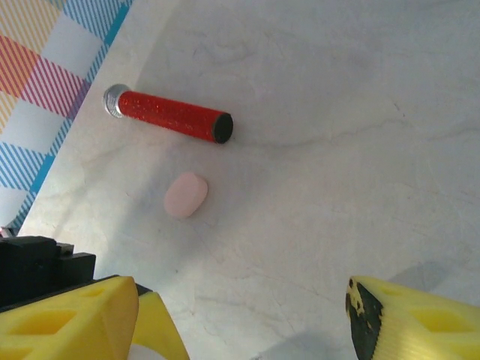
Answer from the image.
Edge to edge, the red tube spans 3.6 cm.
